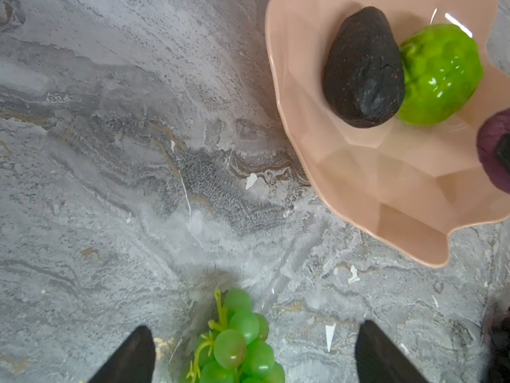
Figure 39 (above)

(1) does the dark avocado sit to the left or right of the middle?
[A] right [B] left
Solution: [A]
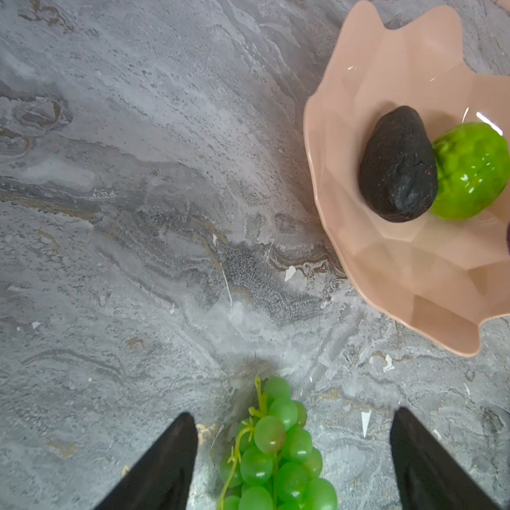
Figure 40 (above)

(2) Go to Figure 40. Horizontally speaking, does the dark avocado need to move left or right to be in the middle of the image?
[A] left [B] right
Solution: [A]
